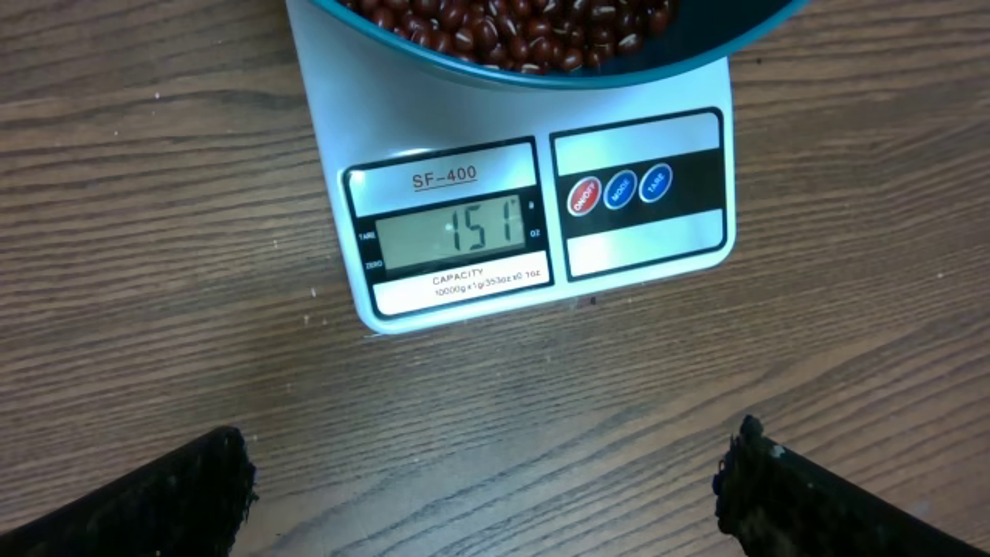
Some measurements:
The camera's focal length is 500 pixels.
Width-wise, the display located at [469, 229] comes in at 0.7 inches.
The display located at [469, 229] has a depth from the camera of 7.2 inches.
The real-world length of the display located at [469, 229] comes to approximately 2.0 inches.
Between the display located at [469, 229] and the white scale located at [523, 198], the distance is 0.9 inches.
